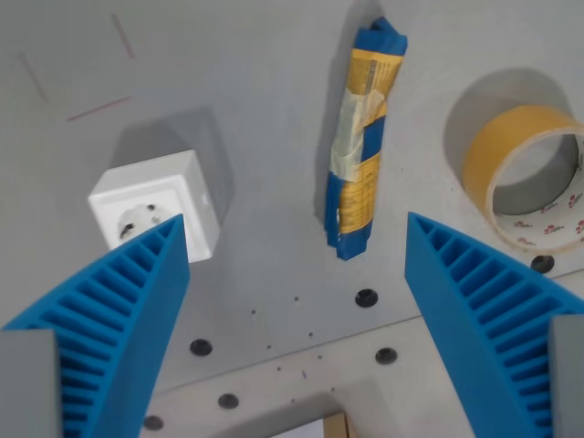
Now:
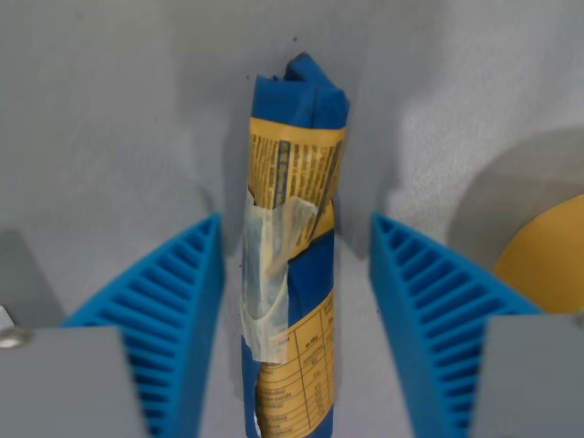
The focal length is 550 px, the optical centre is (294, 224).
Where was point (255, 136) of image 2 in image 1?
[356, 58]
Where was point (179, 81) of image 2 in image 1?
[313, 27]
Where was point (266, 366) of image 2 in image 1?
[346, 183]
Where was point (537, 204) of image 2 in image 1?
[495, 111]
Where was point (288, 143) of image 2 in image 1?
[376, 61]
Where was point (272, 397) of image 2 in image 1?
[346, 202]
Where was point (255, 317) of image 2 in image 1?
[343, 155]
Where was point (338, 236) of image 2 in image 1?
[385, 122]
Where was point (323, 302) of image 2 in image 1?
[376, 154]
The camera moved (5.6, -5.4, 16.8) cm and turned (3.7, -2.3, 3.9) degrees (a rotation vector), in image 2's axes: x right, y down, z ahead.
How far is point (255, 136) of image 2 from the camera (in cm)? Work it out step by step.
Same point in image 1: (356, 58)
Lens distortion: small
Without the rotation = (356, 58) rotated by (-3.7, 2.3, -3.9) degrees = (367, 91)
Shift in x = 367 − 255 = 112 px
Pixels from centre = 367 − 294 = 73 px
Depth = (focal length × move right − pixels from centre × move ahead) ÷ shift = (550 × 5.6 − 73 × 16.8) ÷ 112 = (3080 − 1226.4) ÷ 112 = 1853.6 ÷ 112 = 16.6 cm
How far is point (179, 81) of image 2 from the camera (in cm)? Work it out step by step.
Same point in image 1: (313, 27)
Lens distortion: small
Without the rotation = (313, 27) rotated by (-3.7, 2.3, -3.9) degrees = (323, 64)
Shift in x = 323 − 179 = 144 px
Pixels from centre = 323 − 294 = 29 px
Depth = (focal length × move right − pixels from centre × move ahead) ÷ shift = (550 × 5.6 − 29 × 16.8) ÷ 144 = (3080 − 487.2) ÷ 144 = 2592.8 ÷ 144 = 18.0 cm
